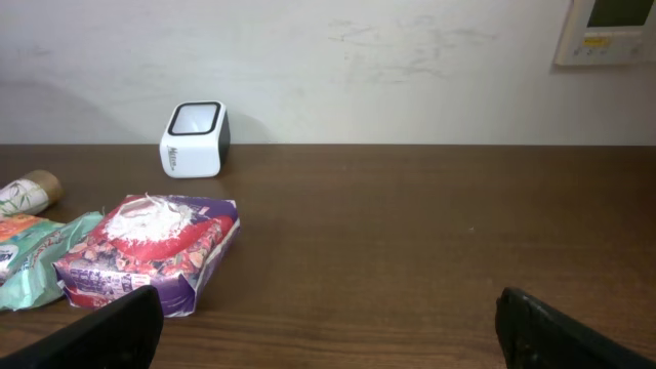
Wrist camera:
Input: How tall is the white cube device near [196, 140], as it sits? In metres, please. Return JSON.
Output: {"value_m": 0.087}
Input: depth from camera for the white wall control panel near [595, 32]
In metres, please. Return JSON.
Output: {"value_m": 0.507}
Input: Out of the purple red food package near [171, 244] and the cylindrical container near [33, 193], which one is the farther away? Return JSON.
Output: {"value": "cylindrical container"}
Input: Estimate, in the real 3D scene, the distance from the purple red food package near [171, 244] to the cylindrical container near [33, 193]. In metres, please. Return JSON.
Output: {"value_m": 0.276}
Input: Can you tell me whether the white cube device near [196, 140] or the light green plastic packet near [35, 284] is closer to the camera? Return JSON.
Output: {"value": "light green plastic packet"}
